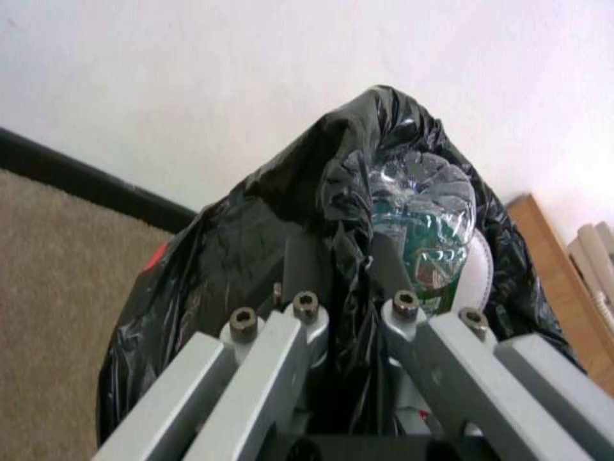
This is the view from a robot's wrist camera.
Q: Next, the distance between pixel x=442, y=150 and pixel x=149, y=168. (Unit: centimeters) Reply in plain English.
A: I'd say 42.4 centimetres.
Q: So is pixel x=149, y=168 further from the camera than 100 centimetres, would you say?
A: no
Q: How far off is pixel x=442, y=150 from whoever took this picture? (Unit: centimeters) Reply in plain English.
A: I'd say 15.4 centimetres.
